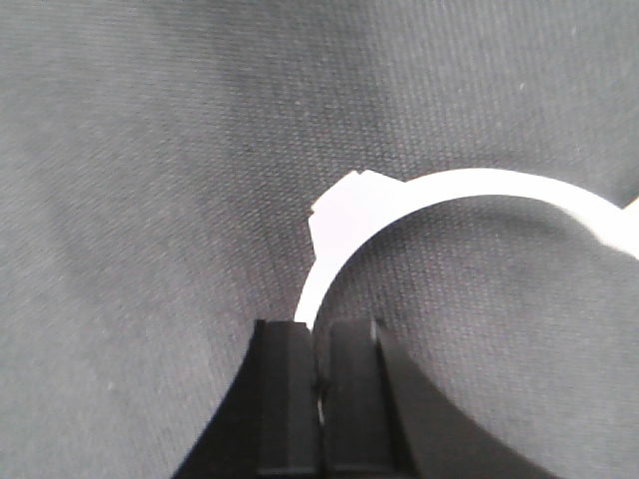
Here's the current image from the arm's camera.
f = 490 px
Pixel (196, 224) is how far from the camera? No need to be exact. approx. 158mm
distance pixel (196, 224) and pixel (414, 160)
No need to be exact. approx. 71mm
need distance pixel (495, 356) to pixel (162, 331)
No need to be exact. approx. 110mm
